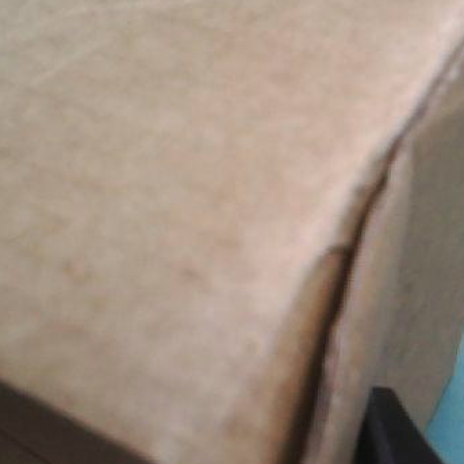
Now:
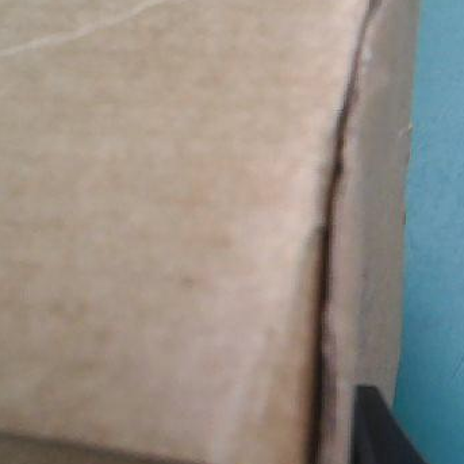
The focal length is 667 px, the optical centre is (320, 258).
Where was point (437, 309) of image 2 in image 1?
hidden
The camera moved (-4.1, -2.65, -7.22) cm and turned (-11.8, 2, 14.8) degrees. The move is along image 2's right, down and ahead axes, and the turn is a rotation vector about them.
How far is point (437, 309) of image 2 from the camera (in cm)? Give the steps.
Same point in image 1: hidden, so can't triangulate
Depth ≈ 32.2 cm
